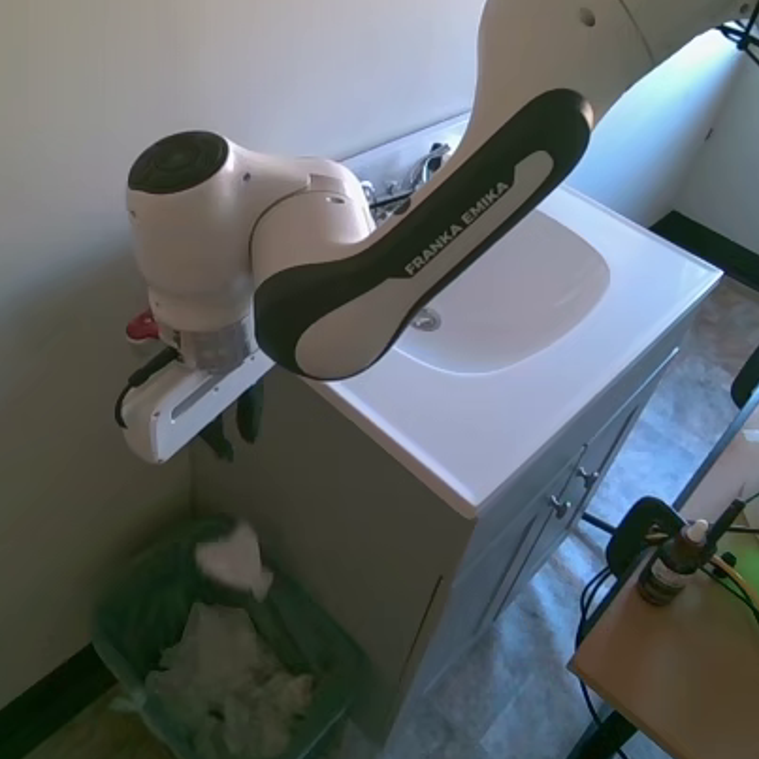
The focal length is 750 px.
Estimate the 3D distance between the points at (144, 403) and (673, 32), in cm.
45.5
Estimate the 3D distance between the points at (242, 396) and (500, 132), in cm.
37.6
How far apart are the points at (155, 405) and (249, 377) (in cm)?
11.2
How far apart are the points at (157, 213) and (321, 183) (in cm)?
11.9
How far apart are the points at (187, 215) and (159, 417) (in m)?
0.186
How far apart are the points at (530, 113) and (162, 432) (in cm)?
38.3
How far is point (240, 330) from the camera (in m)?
0.592
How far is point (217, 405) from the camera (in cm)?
66.7
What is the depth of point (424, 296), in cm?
49.5
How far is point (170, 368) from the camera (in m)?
0.610
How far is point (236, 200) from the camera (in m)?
0.517
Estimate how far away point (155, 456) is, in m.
0.628
